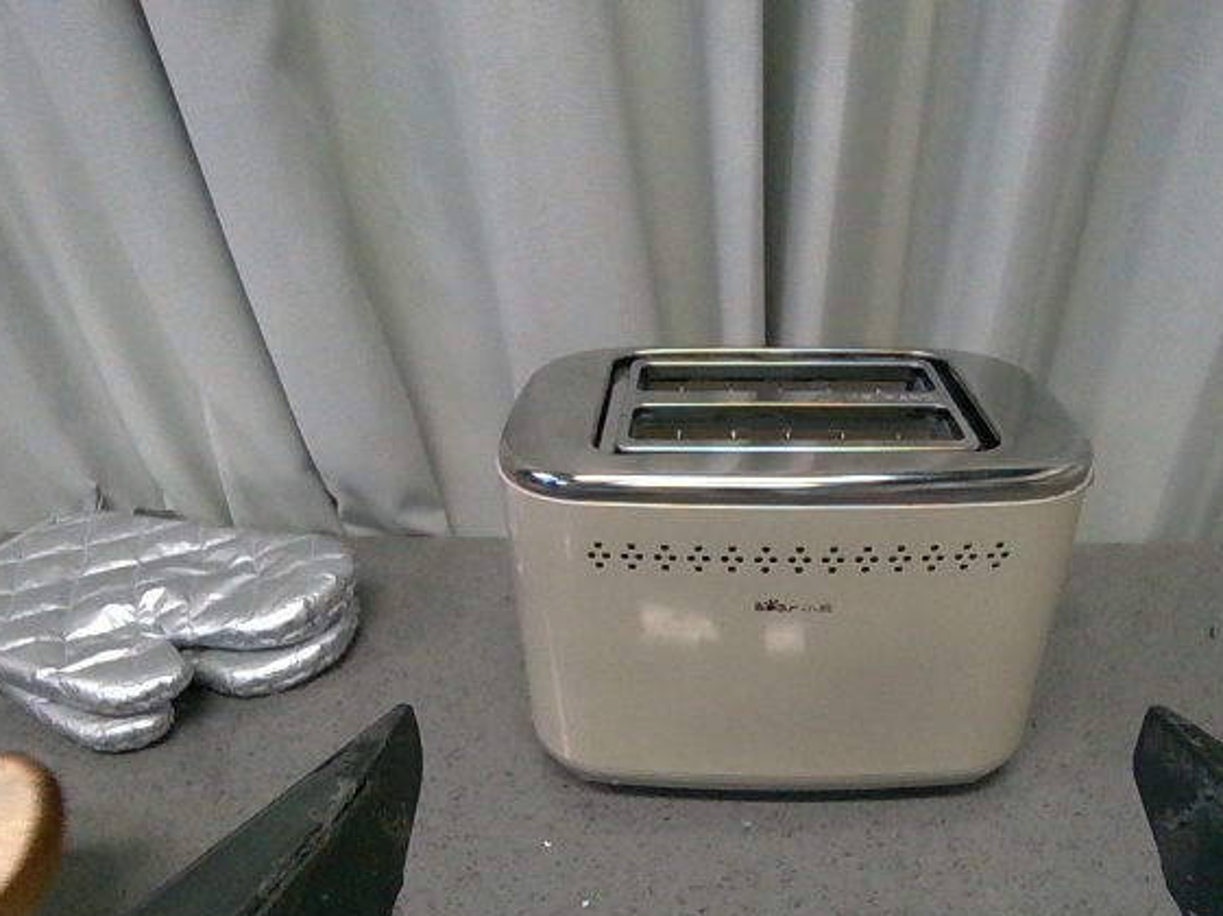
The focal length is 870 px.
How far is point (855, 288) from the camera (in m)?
0.581
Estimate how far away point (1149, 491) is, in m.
0.619
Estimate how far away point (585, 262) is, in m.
0.529
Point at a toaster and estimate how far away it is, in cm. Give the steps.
Location: (794, 587)
Edge pixels: (515, 570), (1064, 570)
Size in pixels = 1064 - 515 = 549 px
Real size ≈ 23.3 cm
Depth = focal length × real size / size in pixels = 870 × 23.3 / 549 = 36.9 cm
